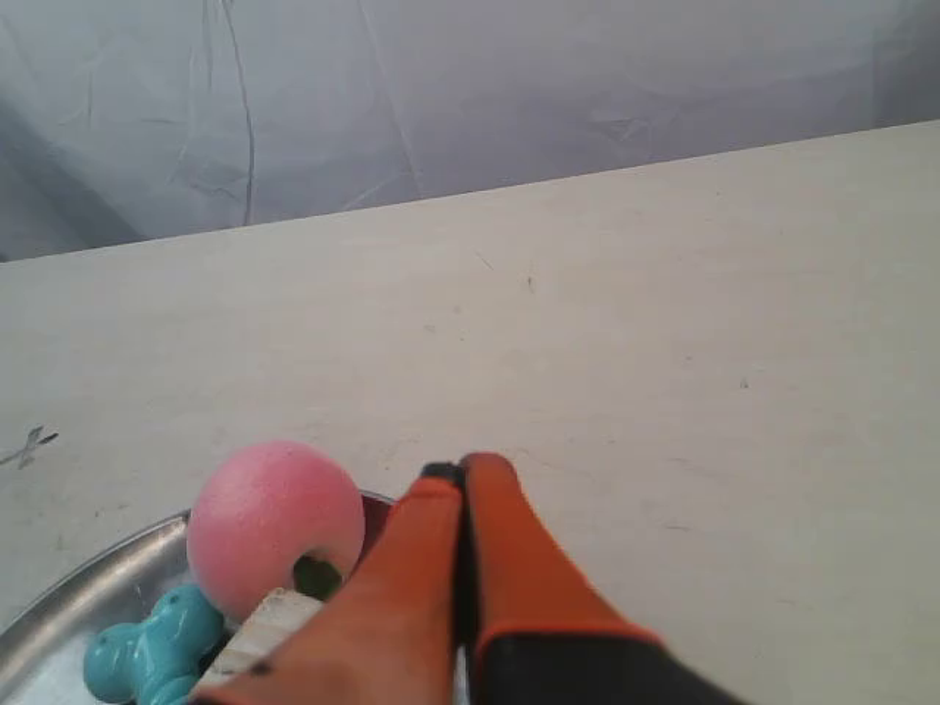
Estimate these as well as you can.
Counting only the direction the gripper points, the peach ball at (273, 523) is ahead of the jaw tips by 15 centimeters.
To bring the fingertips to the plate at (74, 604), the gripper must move 19 centimeters to the left, 19 centimeters down and 19 centimeters forward.
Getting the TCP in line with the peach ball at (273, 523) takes 8 centimeters to the left and 11 centimeters down.
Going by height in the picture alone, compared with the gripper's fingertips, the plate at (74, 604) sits lower.
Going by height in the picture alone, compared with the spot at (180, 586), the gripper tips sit higher.
